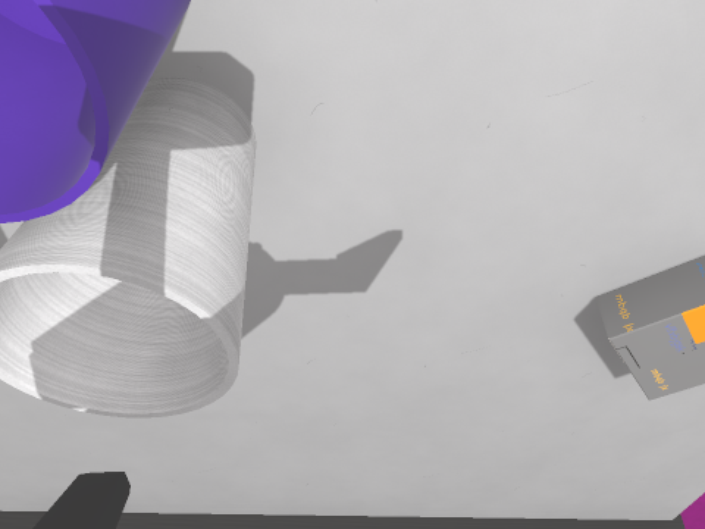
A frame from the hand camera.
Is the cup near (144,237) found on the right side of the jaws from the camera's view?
nope
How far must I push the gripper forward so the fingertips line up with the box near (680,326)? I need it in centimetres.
About 19.1cm, forward only.
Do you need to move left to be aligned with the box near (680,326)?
nope
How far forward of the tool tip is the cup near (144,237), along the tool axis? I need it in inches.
About 3.2in, forward only.
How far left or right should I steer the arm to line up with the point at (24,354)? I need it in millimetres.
From here, 132mm left.
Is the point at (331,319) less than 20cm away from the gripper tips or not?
nope
